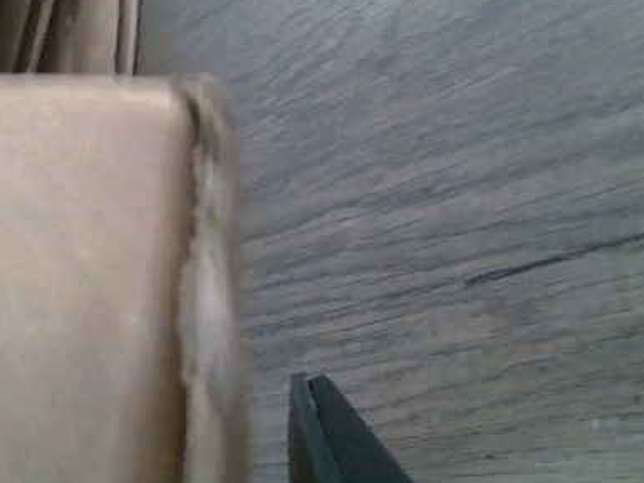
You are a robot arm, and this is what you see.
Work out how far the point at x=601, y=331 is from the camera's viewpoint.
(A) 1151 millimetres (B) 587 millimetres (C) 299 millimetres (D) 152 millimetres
D
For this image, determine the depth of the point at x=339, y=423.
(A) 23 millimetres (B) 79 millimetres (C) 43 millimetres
B
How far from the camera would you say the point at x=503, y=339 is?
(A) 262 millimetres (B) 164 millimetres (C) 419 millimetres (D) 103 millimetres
B
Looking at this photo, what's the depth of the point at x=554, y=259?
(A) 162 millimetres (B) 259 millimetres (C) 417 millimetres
A
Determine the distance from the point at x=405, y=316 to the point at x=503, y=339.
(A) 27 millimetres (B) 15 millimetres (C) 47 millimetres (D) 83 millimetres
A
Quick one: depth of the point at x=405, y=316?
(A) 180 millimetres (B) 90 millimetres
A
